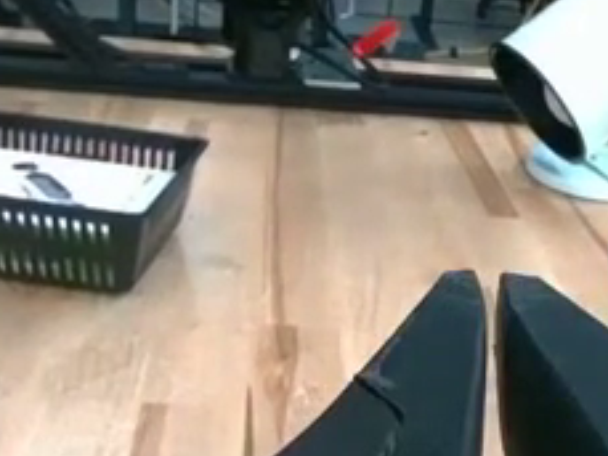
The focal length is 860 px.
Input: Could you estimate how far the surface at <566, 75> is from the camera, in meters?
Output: 0.568
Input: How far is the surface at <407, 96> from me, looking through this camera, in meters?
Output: 0.758
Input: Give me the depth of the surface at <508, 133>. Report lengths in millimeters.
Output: 731
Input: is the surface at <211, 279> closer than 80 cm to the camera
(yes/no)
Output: yes
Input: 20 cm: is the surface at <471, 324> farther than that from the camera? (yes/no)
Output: no
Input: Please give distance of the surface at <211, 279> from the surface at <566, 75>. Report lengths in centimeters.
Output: 27.7
